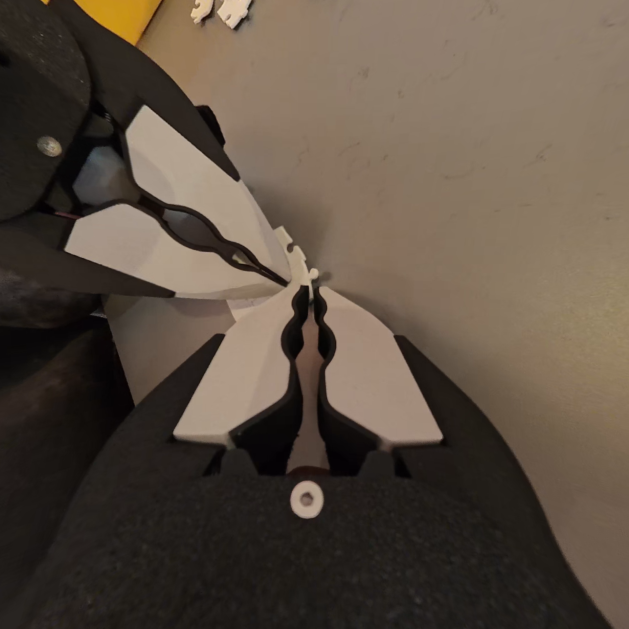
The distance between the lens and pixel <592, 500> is 9 cm.
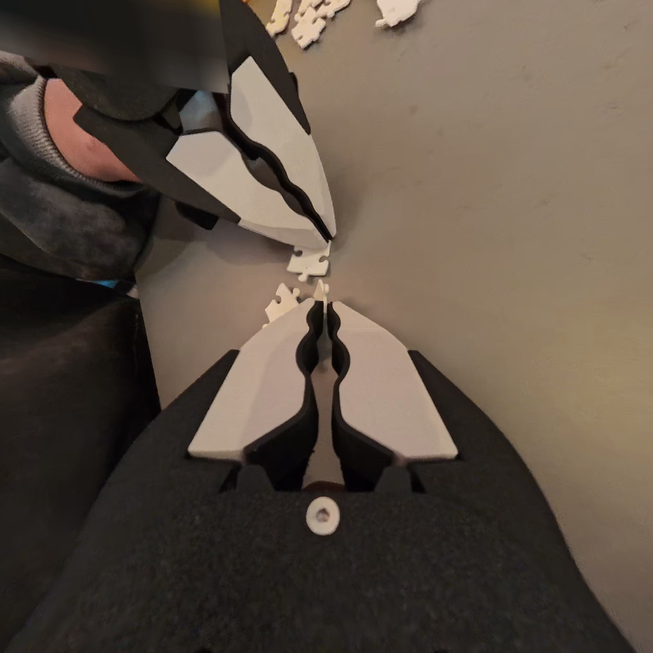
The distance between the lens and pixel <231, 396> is 8 cm.
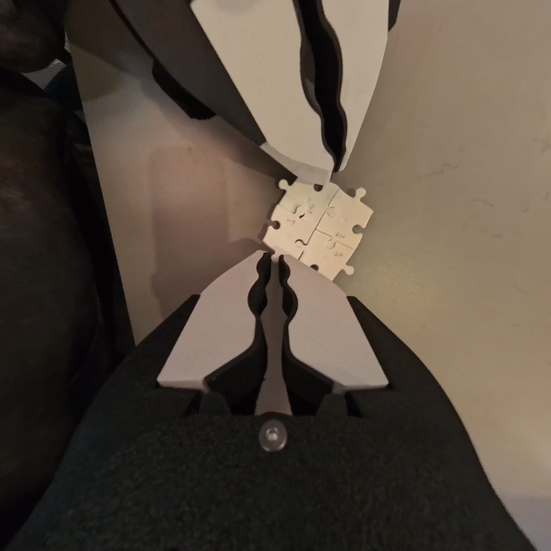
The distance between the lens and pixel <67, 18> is 14 cm.
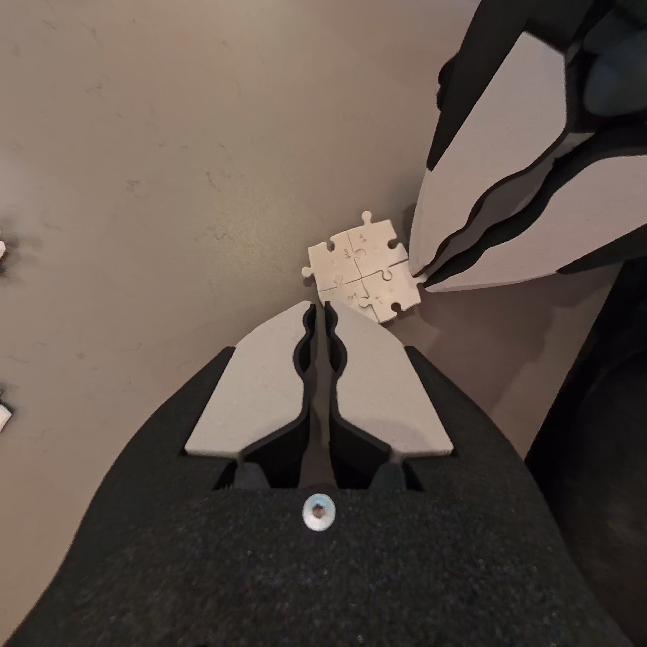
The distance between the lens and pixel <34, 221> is 14 cm.
